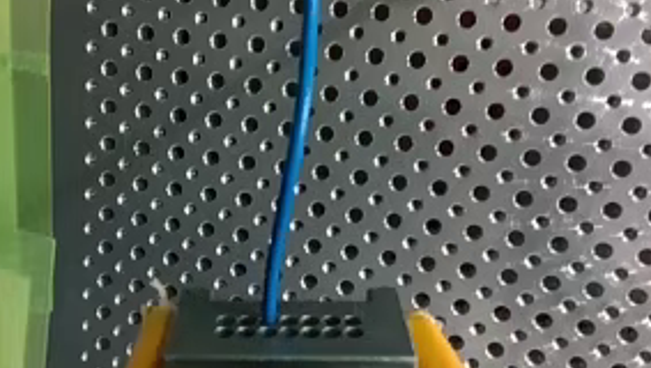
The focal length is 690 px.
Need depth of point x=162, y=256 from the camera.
385 mm

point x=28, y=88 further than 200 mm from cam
Yes

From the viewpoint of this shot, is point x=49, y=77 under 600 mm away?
Yes

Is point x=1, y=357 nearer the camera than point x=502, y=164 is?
No

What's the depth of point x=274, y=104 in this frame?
362 mm

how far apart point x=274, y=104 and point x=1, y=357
238 mm

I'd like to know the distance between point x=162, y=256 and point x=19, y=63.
132 mm

